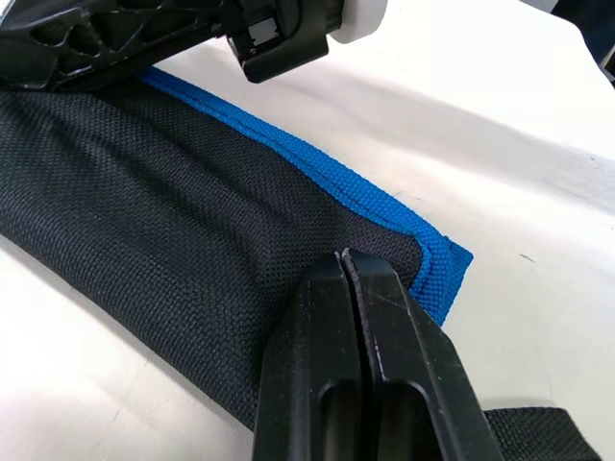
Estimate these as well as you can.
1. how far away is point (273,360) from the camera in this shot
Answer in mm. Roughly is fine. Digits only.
64
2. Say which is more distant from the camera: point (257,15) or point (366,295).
point (257,15)
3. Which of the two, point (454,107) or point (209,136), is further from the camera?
point (454,107)
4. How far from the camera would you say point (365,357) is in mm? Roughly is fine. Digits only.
60
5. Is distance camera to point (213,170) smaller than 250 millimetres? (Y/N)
Y.
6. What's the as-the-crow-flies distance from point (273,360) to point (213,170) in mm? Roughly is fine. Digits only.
61
